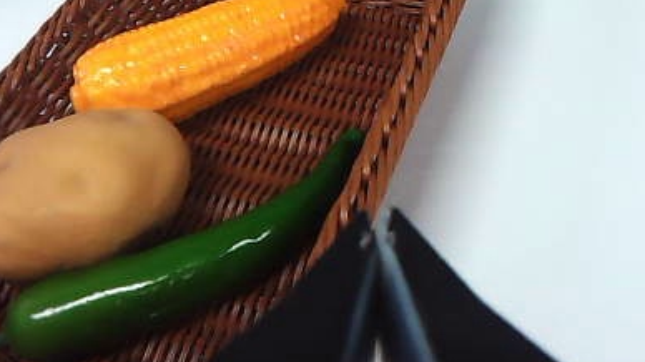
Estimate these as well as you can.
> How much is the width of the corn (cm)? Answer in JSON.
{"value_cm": 4.5}
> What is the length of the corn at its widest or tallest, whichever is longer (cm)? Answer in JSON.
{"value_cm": 13.3}
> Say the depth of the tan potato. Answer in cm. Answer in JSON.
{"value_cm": 28.4}
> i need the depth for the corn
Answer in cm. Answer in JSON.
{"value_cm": 34.5}
